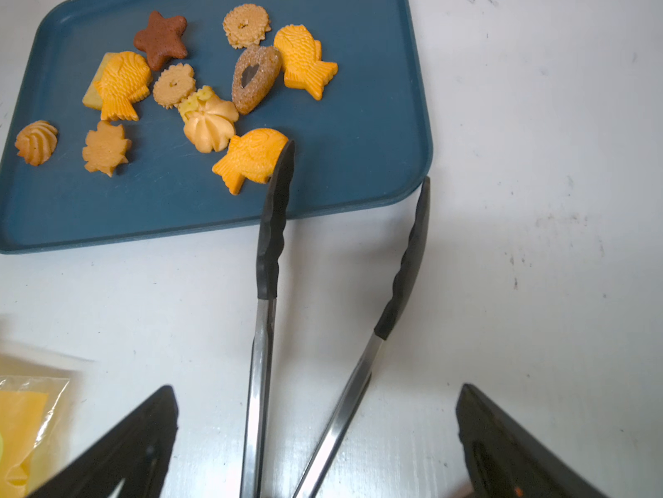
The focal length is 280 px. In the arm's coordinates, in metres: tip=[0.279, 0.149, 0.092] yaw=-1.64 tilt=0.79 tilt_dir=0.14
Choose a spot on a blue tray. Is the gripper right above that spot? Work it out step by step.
Blue tray: pixel (360, 181)
Going straight down, the gripper lands at: (340, 375)
Gap right in the picture ≈ 0.019 m
Gap up in the picture ≈ 0.122 m
Picture right, in the arm's axes = (cos(yaw), sin(yaw)) = (cos(-1.64), sin(-1.64)) = (-0.069, -0.998)
Picture up, in the arm's axes = (-sin(yaw), cos(yaw)) = (0.998, -0.069)
Move = gap right × picture right + gap up × picture up = 0.019 × (-0.069, -0.998) + 0.122 × (0.998, -0.069) = (0.120, -0.027) m
Target = tip + move = (0.279, 0.149) + (0.120, -0.027) = (0.399, 0.122) m
Distance to move = √(0.120² + (-0.027)²) = 0.123 m
Lined up (within 0.02 m)? 0.123 ≥ 0.02, so no
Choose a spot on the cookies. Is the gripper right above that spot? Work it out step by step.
Cookies: pixel (210, 128)
Going straight down, the gripper lands at: (340, 375)
Gap right in the picture ≈ -0.099 m
Gap up in the picture ≈ 0.171 m
Picture right, in the arm's axes = (cos(yaw), sin(yaw)) = (cos(-1.64), sin(-1.64)) = (-0.069, -0.998)
Picture up, in the arm's axes = (-sin(yaw), cos(yaw)) = (0.998, -0.069)
Move = gap right × picture right + gap up × picture up = -0.099 × (-0.069, -0.998) + 0.171 × (0.998, -0.069) = (0.177, 0.087) m
Target = tip + move = (0.279, 0.149) + (0.177, 0.087) = (0.456, 0.236) m
Distance to move = √(0.177² + 0.087²) = 0.197 m
Lined up (within 0.02 m)? 0.197 ≥ 0.02, so no
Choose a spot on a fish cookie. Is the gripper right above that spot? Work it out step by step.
Fish cookie: pixel (248, 158)
Going straight down, the gripper lands at: (340, 375)
Gap right in the picture ≈ -0.065 m
Gap up in the picture ≈ 0.140 m
Picture right, in the arm's axes = (cos(yaw), sin(yaw)) = (cos(-1.64), sin(-1.64)) = (-0.069, -0.998)
Picture up, in the arm's axes = (-sin(yaw), cos(yaw)) = (0.998, -0.069)
Move = gap right × picture right + gap up × picture up = -0.065 × (-0.069, -0.998) + 0.140 × (0.998, -0.069) = (0.144, 0.055) m
Target = tip + move = (0.279, 0.149) + (0.144, 0.055) = (0.423, 0.204) m
Distance to move = √(0.144² + 0.055²) = 0.154 m
Lined up (within 0.02 m)? 0.154 ≥ 0.02, so no
